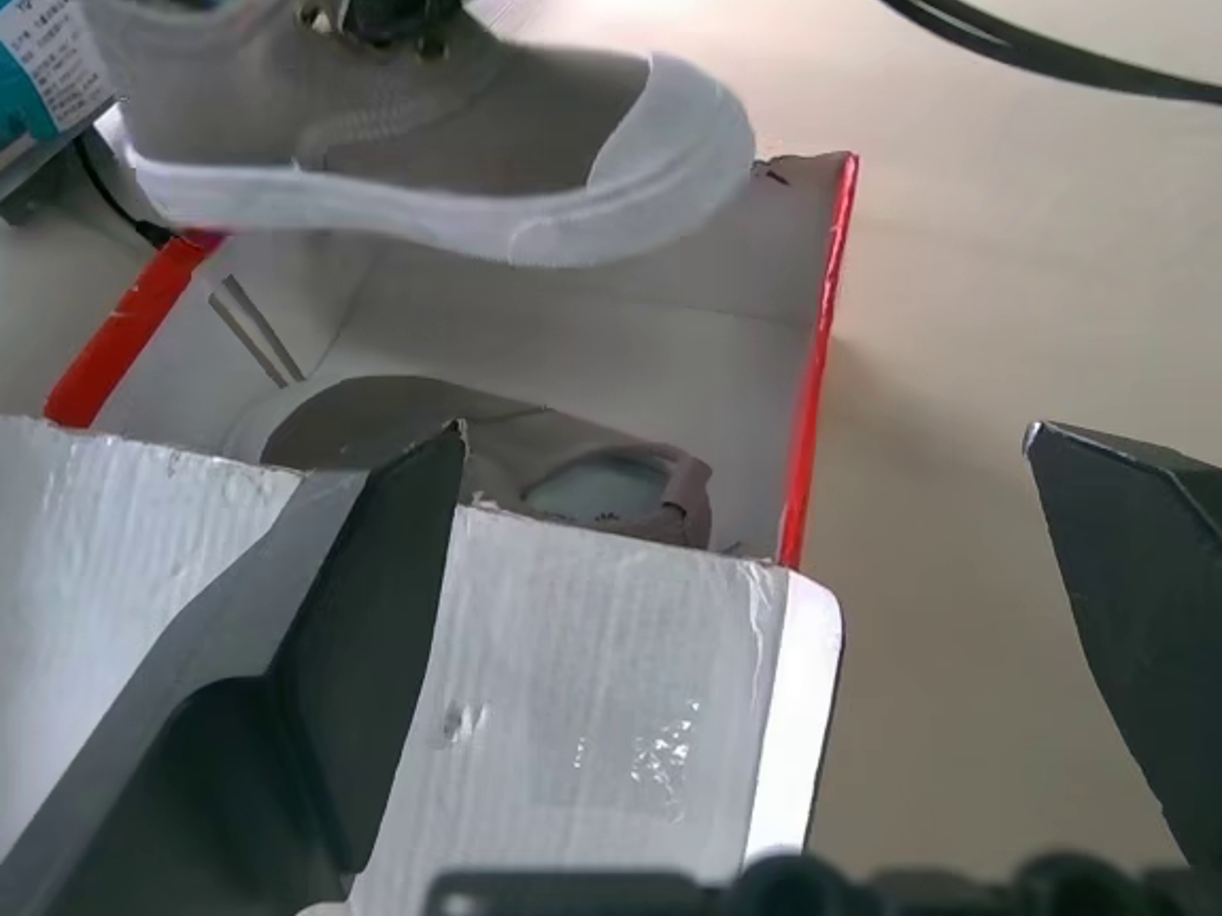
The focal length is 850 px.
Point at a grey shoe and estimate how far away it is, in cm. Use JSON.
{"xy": [290, 134], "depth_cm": 21.3}
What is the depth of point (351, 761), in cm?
7.1
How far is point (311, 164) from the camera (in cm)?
21.4
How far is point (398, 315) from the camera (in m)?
0.330
